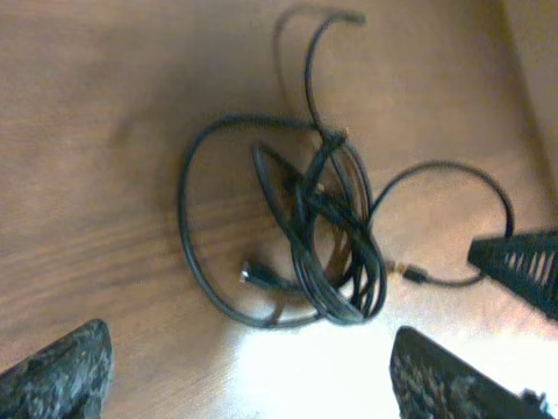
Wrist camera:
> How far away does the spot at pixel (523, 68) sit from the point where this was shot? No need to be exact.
~0.73 m.
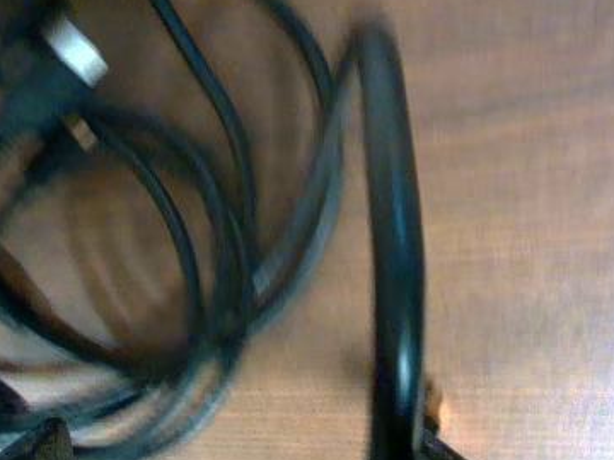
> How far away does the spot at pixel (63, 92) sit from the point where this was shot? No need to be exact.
~0.19 m.
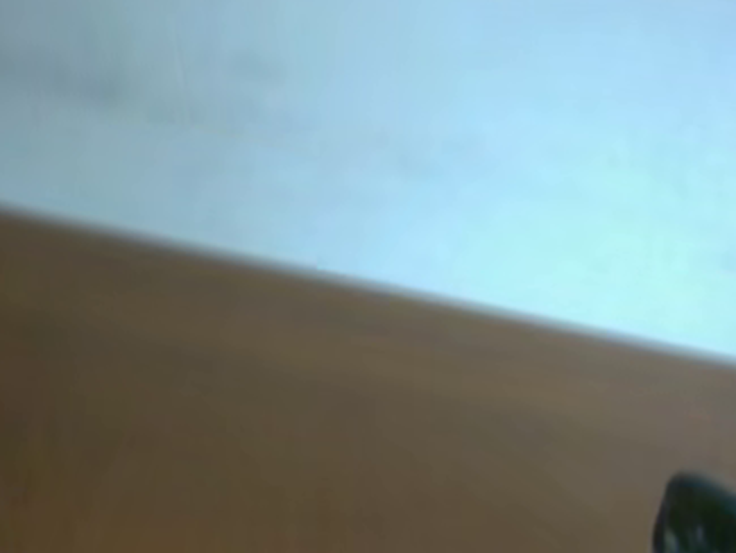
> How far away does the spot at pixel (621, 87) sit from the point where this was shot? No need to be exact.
~0.61 m.
